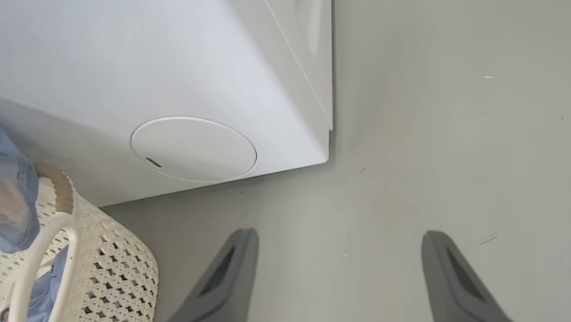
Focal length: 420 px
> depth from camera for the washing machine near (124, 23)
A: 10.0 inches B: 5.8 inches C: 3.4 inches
A
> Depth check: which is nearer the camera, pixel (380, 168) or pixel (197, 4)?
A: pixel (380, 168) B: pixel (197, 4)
B
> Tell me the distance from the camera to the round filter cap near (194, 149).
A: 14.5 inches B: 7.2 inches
A
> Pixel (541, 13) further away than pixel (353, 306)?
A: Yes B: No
A
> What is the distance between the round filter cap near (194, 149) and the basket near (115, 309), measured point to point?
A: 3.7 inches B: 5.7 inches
B
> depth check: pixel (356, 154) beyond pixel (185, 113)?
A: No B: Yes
B
